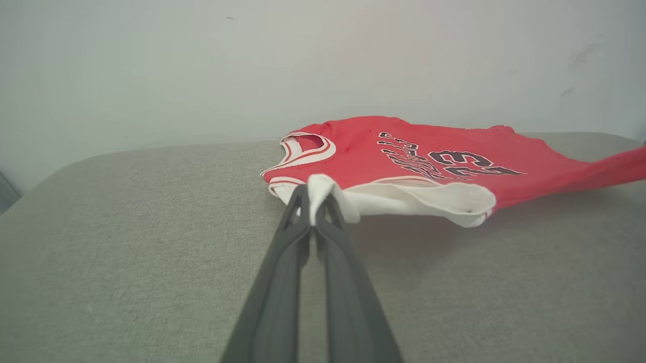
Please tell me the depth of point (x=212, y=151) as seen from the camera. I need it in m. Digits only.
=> 0.384
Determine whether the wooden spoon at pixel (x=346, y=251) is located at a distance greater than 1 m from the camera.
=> No wooden spoon in this image.
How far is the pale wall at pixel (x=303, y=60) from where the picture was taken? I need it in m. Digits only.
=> 0.505
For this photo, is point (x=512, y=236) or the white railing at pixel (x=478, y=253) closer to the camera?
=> No white railing in this image.
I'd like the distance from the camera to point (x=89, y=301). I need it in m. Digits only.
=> 0.186
